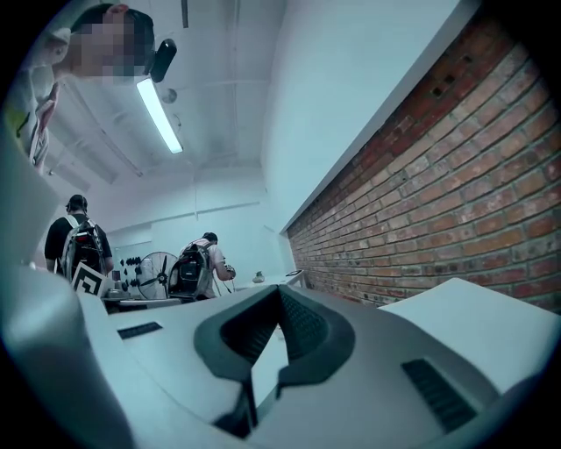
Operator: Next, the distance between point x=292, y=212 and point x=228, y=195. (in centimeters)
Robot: Straight line: 160.4 centimeters.
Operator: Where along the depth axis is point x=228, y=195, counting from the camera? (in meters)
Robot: The camera is 2.475 meters from point x=228, y=195.
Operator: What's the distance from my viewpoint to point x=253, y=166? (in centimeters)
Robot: It's 277.4 centimeters away.
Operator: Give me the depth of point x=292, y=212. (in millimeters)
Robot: It's about 1458 millimeters away.
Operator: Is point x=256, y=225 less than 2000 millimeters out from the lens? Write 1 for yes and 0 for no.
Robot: 0
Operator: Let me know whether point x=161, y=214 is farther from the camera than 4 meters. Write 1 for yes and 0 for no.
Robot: 0
